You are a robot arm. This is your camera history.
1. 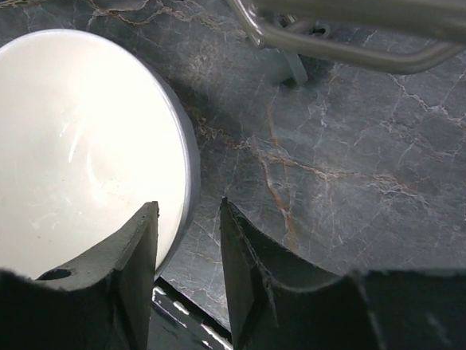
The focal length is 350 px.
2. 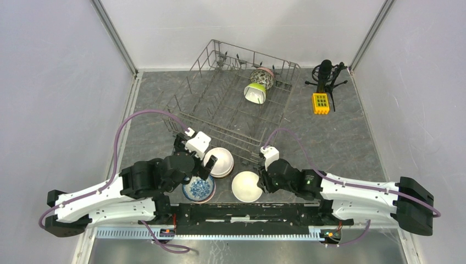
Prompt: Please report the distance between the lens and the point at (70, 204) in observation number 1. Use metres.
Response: Somewhere near 0.176 m.

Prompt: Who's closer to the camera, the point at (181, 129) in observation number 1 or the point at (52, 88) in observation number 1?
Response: the point at (181, 129) in observation number 1

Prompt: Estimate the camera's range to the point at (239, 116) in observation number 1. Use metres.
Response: That's 0.186 m.

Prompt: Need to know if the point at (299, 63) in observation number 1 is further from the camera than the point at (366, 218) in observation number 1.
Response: No.

